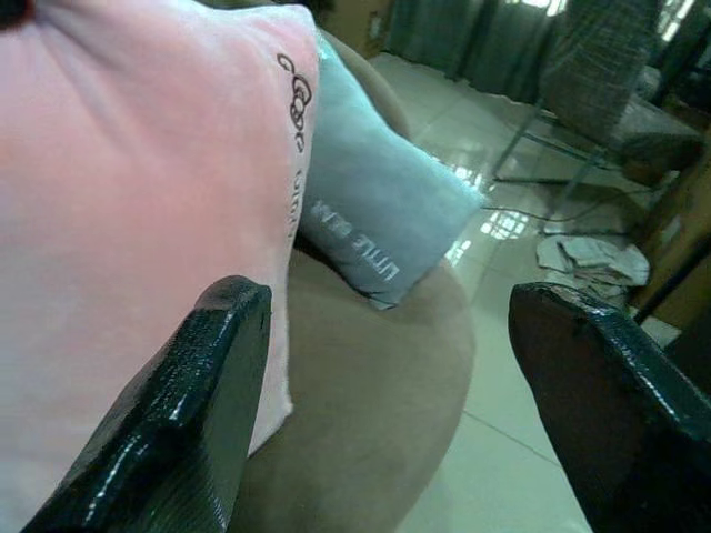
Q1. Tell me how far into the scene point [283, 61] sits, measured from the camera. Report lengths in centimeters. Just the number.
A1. 28.9

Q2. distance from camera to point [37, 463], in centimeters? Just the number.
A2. 23.2

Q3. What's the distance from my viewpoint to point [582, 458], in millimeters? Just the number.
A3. 78

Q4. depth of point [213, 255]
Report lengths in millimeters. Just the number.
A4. 256

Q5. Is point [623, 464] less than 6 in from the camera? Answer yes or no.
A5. Yes.

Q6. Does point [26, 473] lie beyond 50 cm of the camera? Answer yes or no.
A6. No.

